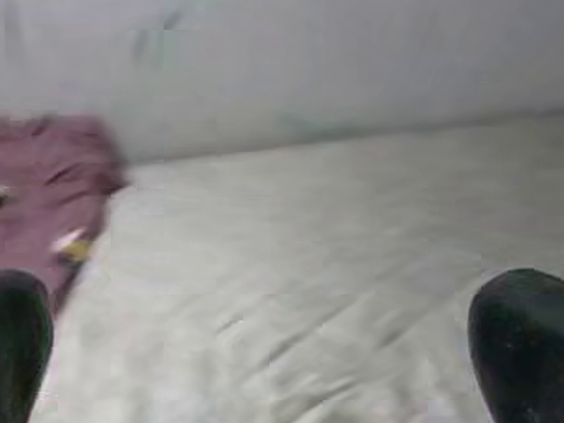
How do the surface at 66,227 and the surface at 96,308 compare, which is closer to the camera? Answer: Comparing how far the surface at 66,227 and the surface at 96,308 are from the camera, the nearer is the surface at 96,308.
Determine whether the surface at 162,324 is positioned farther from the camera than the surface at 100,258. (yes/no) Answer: no
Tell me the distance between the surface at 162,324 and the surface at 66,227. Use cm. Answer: The actual distance between the surface at 162,324 and the surface at 66,227 is close to 37 centimeters.
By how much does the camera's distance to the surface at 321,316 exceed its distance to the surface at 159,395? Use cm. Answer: The depth offset of the surface at 321,316 relative to the surface at 159,395 is 12 centimeters.
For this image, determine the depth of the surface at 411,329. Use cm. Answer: Measured from the camera, the surface at 411,329 is 76 centimeters away.
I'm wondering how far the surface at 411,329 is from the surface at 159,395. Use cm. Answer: The direct distance between the surface at 159,395 and the surface at 411,329 works out to 29 centimeters.
